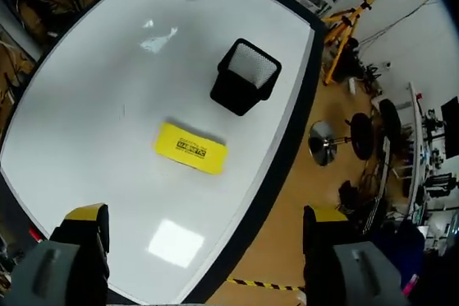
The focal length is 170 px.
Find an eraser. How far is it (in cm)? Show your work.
Location: (191, 147)
Edges: (157, 136), (224, 162)
Size in the image = sqrt((224 - 157)^2 + (162 - 136)^2) = 72 px
Physical size: about 11.1 cm
Distance from the camera = focal length * physical size / size in the image = 170 * 11.1 / 72 = 26.2 cm
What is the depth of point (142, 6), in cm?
33.3
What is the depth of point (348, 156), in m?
1.258
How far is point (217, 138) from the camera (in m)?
0.298
